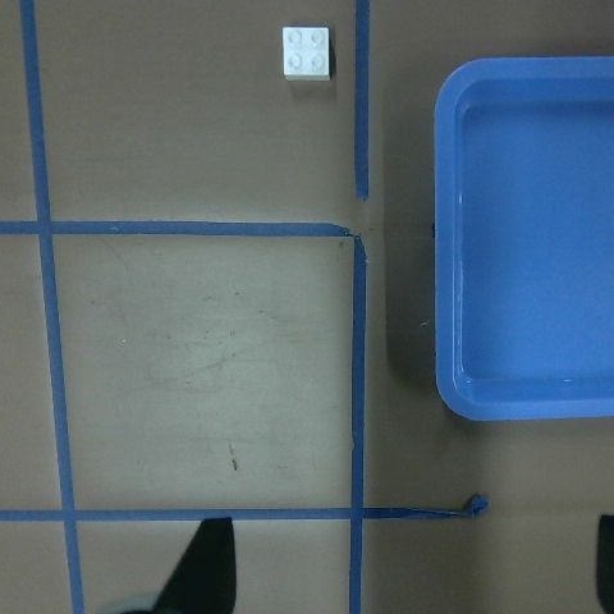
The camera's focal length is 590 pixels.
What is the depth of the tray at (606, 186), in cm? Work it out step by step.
True size ≈ 26.6 cm
Edges: (606, 58), (608, 415)
Apparent size = √((608 − 606)² + (415 − 58)²) = 357 px
Depth = focal length × true size ÷ apparent size = 590 × 26.6 ÷ 357 = 44.0 cm
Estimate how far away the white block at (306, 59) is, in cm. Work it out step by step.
True size ≈ 3.6 cm
Edges: (306, 27), (306, 79)
Apparent size = 79 − 27 = 52 px
Depth = focal length × true size ÷ apparent size = 590 × 3.6 ÷ 52 = 40.8 cm
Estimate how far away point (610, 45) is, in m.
0.444
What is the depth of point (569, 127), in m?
0.452
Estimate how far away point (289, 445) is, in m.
0.492
